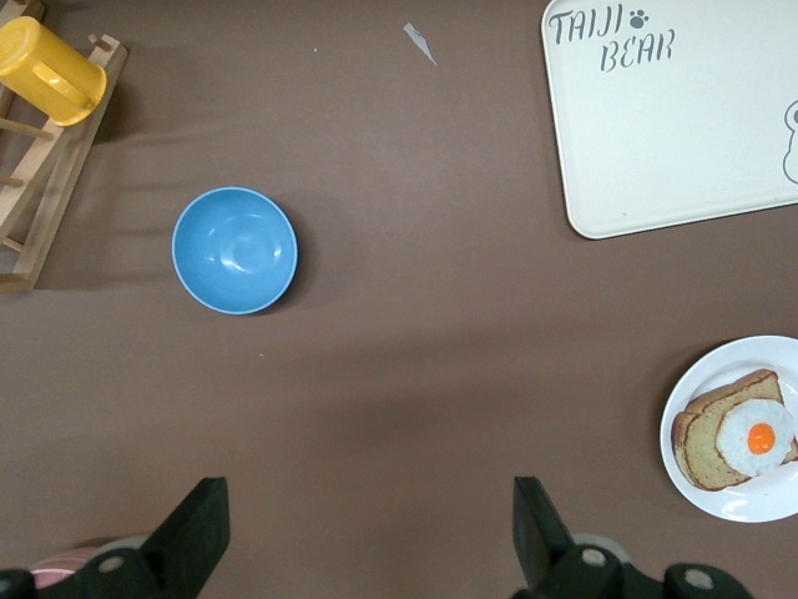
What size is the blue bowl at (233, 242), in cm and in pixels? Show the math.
True span ≈ 13.6 cm
Edge pixels: (235, 187), (235, 313)
Span in pixels = 313 - 187 = 126 px
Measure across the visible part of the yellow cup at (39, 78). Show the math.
True span ≈ 6.6 cm
Edge pixels: (25, 98), (65, 43)
Span in pixels = √((65 - 25)² + (98 - 43)²) = 68 px
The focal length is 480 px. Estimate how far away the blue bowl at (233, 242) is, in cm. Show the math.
Distance = focal length × true span / span in pixels = 480 × 13.6 / 126 = 51.8 cm
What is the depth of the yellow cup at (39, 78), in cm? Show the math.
Distance = focal length × true span / span in pixels = 480 × 6.6 / 68 = 46.6 cm
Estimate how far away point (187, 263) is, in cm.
52.2
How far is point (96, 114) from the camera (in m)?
0.54
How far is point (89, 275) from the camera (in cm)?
57.0
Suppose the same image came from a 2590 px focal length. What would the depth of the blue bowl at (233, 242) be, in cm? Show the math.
Distance = focal length × true span / span in pixels = 2590 × 13.6 / 126 = 279.6 cm
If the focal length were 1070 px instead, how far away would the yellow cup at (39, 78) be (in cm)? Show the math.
Distance = focal length × true span / span in pixels = 1070 × 6.6 / 68 = 103.9 cm
